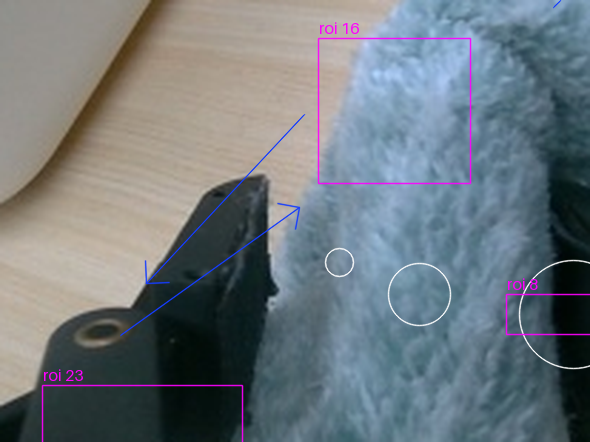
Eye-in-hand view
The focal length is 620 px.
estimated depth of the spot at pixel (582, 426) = 3.1 in.
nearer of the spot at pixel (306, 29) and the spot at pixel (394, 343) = The spot at pixel (394, 343).
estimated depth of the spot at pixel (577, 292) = 3.1 in.
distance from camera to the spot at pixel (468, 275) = 2.9 in.
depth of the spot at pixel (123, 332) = 2.7 in.
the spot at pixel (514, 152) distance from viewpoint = 3.0 in.
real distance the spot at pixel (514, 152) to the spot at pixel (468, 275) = 0.7 in.
